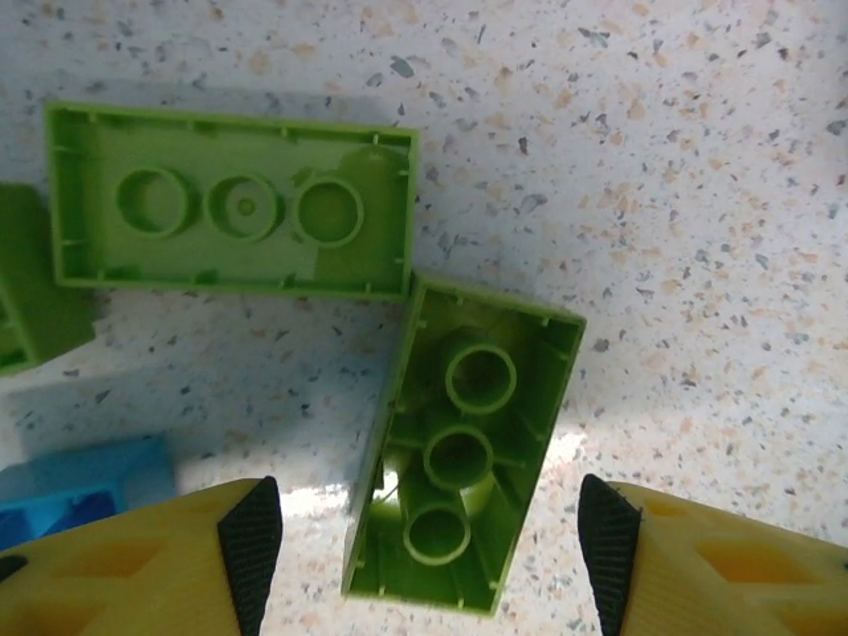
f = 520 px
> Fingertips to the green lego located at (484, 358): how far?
30 mm away.
